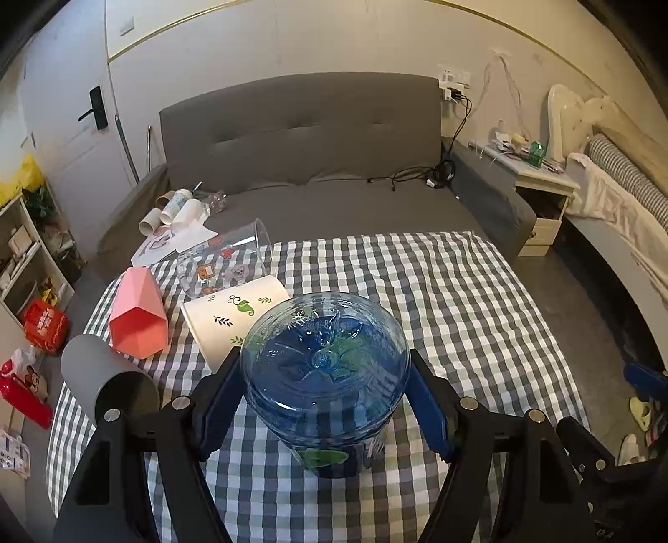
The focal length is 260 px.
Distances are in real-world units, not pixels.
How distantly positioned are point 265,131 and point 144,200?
0.547 metres

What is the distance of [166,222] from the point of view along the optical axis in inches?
31.87

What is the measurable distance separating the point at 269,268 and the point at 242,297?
0.361 feet

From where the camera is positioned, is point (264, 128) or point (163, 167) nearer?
point (264, 128)

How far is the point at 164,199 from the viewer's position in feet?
2.811

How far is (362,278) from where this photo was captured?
0.884 feet

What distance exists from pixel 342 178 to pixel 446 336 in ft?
2.838

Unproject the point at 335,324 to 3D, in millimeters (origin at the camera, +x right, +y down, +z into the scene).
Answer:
(4, 15, 101)

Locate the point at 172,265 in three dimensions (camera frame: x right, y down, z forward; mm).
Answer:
(-215, -29, 317)

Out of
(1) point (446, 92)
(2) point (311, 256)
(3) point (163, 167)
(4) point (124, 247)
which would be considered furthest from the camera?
(3) point (163, 167)

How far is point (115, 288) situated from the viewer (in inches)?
11.61

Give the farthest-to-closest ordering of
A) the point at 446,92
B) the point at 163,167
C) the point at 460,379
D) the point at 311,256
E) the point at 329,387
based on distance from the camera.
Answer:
the point at 163,167
the point at 446,92
the point at 311,256
the point at 460,379
the point at 329,387

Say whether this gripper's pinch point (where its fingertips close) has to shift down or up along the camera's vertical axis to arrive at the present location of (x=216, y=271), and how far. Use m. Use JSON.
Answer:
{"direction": "up", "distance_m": 0.049}

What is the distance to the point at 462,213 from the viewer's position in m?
0.750

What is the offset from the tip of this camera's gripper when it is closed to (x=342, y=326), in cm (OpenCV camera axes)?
(0.7, -1.9, -3.0)

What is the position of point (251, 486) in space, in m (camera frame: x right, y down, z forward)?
(-0.052, 0.142, 0.136)

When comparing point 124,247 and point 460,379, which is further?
point 124,247

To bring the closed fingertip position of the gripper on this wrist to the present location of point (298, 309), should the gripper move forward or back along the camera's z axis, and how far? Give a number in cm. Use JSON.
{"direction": "back", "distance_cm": 2.2}

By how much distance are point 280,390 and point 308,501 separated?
0.386ft

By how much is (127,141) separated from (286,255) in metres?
1.253

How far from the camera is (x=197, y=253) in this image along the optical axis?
0.775 feet

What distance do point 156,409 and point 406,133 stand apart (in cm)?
107.1

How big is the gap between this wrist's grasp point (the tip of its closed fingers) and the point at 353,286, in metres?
0.142

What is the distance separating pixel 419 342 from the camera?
215mm

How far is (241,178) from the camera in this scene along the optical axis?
0.924 m

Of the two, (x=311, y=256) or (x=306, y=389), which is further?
(x=311, y=256)

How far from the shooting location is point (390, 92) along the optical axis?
747 mm
